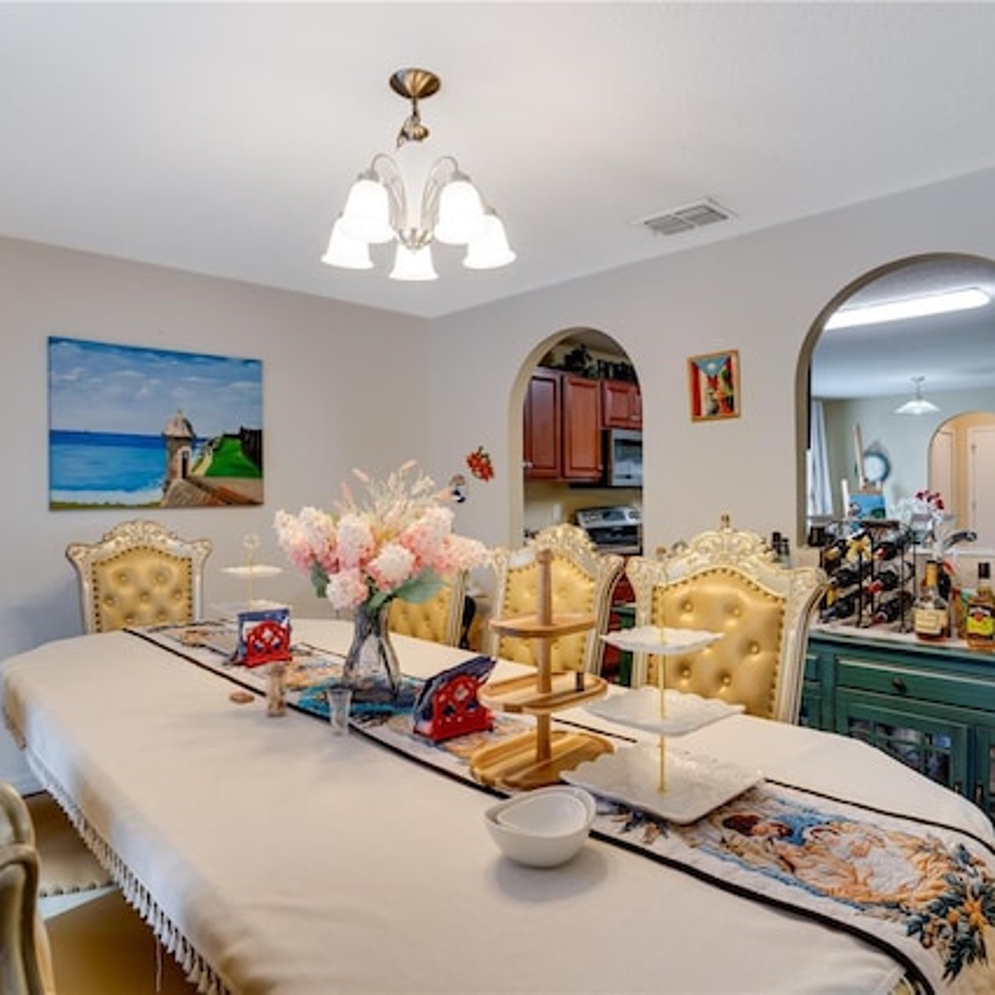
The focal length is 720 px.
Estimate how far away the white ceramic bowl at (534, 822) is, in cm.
97.6
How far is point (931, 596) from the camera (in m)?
2.310
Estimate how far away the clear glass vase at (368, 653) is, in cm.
171.6
